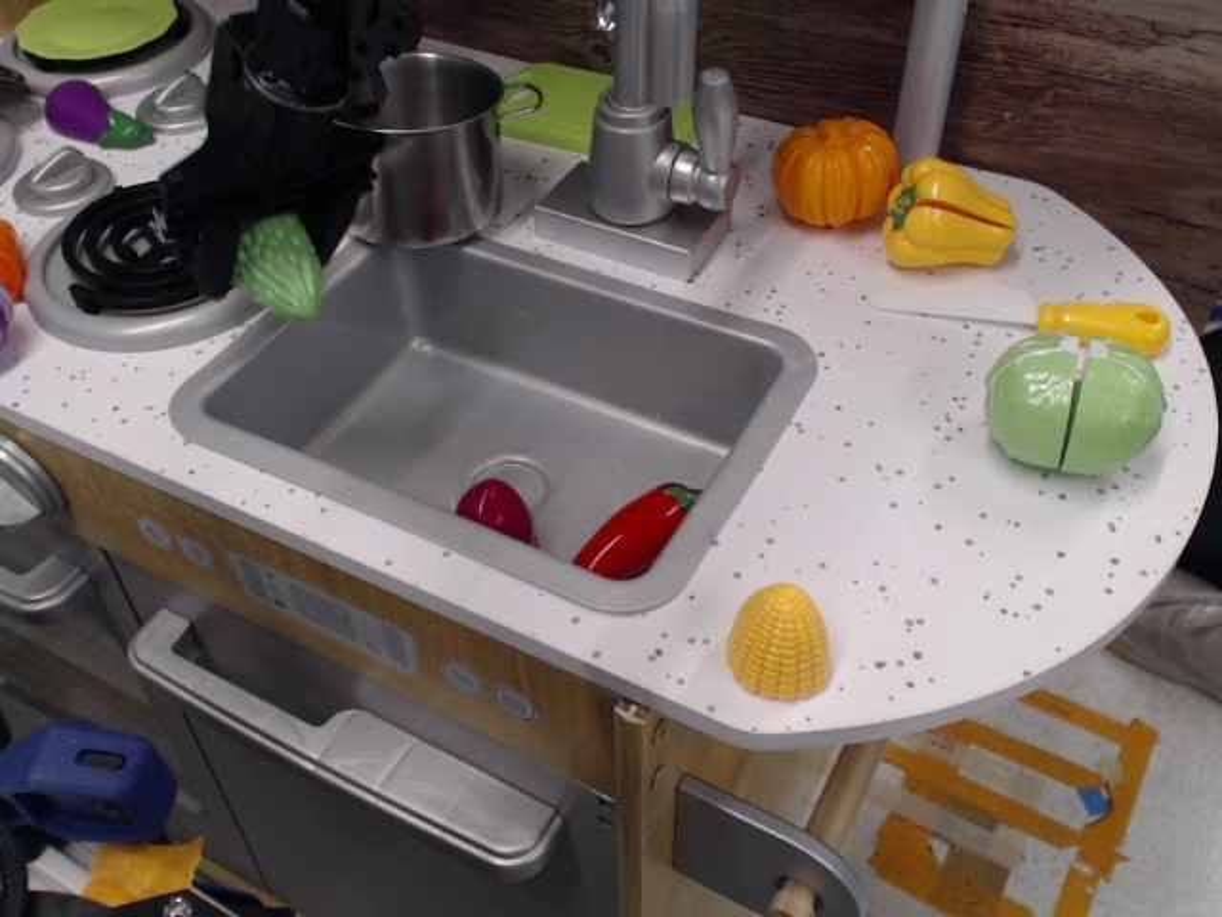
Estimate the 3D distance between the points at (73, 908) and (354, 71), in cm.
30.0
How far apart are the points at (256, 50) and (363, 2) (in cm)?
5.5
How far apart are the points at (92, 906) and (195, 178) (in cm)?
28.7
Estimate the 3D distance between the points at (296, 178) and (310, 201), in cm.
3.3
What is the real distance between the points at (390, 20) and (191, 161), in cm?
9.7
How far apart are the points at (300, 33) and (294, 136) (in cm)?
4.7
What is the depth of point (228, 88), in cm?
45.7
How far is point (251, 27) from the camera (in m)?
0.448
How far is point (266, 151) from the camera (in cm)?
45.4
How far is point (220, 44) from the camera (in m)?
0.449
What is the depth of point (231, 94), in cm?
45.7
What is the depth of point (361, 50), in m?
0.426
